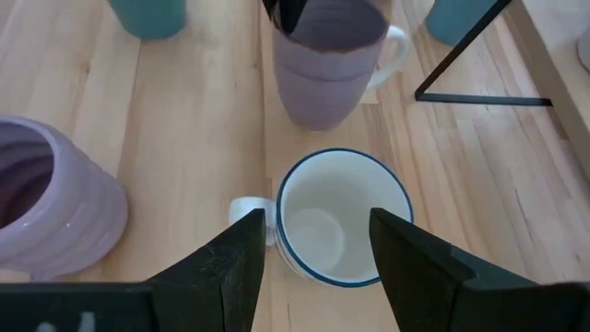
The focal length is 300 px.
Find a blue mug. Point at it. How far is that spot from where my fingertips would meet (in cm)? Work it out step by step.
Where the fingertips would meet: at (322, 219), depth ≈ 10.9 cm
Blue mug: at (152, 18), depth ≈ 31.7 cm
Forward = object depth - fingertip depth = 31.7 - 10.9 = 20.8 cm
Right of the fingertips ≈ -16.0 cm
Down from the fingertips ≈ -17.8 cm
Distance = √(forward² + right² + down²) = √(20.8² + (-16.0)² + (-17.8)²) = 31.7 cm
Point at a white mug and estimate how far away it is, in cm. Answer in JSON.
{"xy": [338, 183], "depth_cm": 23.2}
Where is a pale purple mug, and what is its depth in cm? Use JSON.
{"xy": [62, 197], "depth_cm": 16.7}
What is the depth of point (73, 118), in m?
0.29
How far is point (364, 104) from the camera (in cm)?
35.0
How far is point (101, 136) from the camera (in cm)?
28.8
